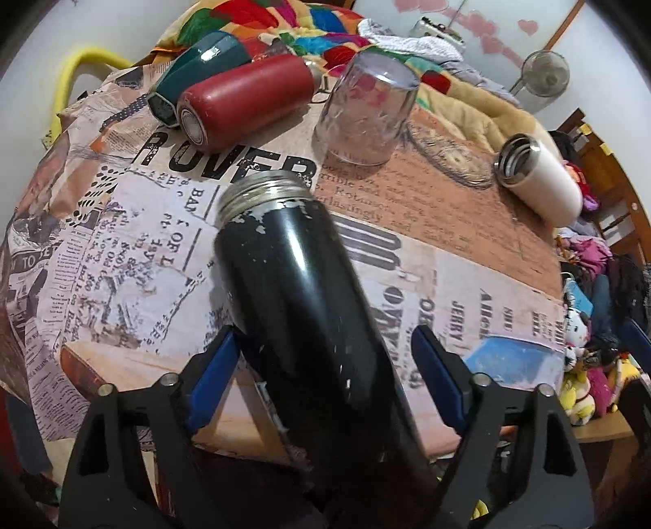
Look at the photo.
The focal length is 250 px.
1. How do pixel (388, 359) and pixel (434, 71) compare, which is closer to the camera? Answer in a sentence.
In the depth comparison of pixel (388, 359) and pixel (434, 71), the closer one is pixel (388, 359).
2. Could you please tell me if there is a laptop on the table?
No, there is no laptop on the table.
3. So is the spot seen at (301, 293) further from the camera than 15 centimeters, would you say?
No.
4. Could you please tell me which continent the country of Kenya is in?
Kenya is in Africa.
5. From the camera, how far is the newspaper-print table seen at (448, 220)? Answer in a sentence.
In camera coordinates, the newspaper-print table seen at (448, 220) has a depth of 20.4 centimeters.
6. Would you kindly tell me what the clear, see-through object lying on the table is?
A clear glass or jar.
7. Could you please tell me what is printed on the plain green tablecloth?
It's not plain green; it has a newspaper-style print.
